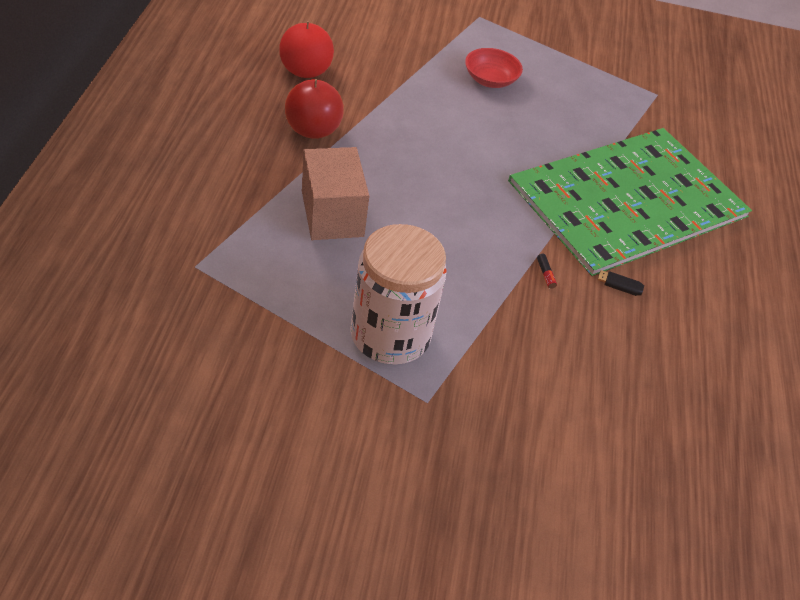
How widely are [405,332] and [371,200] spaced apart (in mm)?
246

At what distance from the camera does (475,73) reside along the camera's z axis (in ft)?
3.955

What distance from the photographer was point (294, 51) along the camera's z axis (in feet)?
3.660

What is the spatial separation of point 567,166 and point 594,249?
14.1 centimetres

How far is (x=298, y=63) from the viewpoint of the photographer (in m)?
1.122

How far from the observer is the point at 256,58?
117.8cm

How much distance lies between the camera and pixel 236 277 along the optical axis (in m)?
0.925

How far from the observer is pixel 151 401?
81.5cm

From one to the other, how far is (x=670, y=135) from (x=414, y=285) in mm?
545

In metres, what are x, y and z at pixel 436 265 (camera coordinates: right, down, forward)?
(0.033, -0.031, 0.799)

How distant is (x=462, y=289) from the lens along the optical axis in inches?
37.45

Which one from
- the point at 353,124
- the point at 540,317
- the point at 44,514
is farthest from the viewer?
the point at 353,124

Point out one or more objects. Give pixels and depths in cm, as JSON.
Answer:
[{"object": "bowl", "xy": [493, 67], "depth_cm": 122.0}, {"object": "box", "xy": [334, 193], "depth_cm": 93.2}]

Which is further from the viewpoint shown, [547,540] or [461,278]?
[461,278]

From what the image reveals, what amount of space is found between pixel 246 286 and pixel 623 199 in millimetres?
466

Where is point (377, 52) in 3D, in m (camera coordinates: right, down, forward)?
(-0.031, -0.343, 1.219)

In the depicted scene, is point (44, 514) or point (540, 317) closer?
point (44, 514)

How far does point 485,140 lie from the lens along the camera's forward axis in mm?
1121
